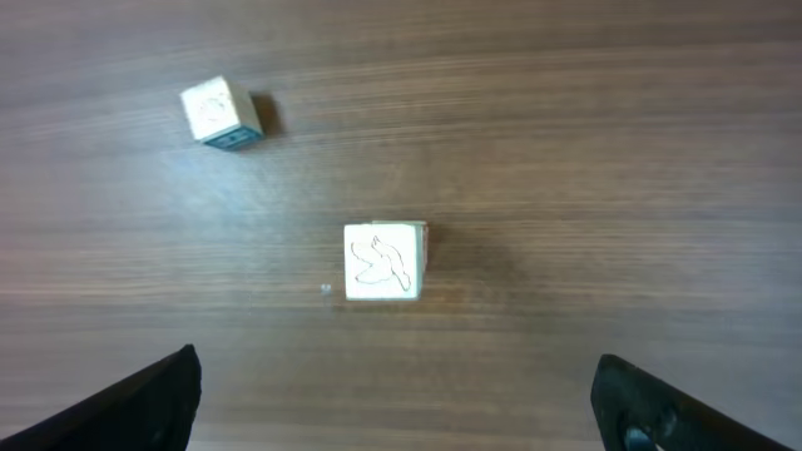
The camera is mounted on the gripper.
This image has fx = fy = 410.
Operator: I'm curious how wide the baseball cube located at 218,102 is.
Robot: 1.5 inches
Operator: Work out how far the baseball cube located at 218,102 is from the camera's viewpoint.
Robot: 9.5 inches
